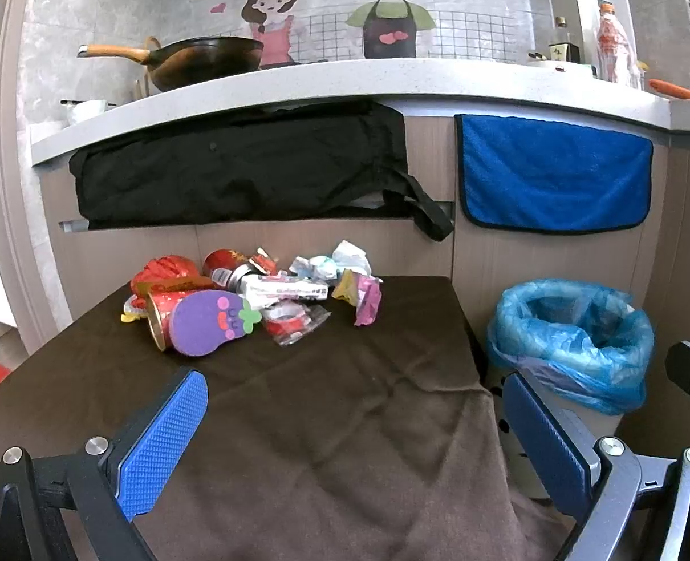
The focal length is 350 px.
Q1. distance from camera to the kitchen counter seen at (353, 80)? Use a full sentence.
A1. Relative to the camera, the kitchen counter seen at (353, 80) sits at a depth of 43.0cm.

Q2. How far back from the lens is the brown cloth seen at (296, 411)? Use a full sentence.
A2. The brown cloth seen at (296, 411) appears at a camera distance of 29.3cm.

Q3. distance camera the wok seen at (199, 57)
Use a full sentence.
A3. The wok seen at (199, 57) appears at a camera distance of 64.0cm.

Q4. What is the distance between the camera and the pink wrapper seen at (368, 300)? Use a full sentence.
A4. From the lens, the pink wrapper seen at (368, 300) is about 40.1cm away.

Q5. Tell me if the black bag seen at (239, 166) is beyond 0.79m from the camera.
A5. No

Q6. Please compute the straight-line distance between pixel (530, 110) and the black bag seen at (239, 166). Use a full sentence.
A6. The black bag seen at (239, 166) lies at a distance from pixel (530, 110) of about 45.7cm.

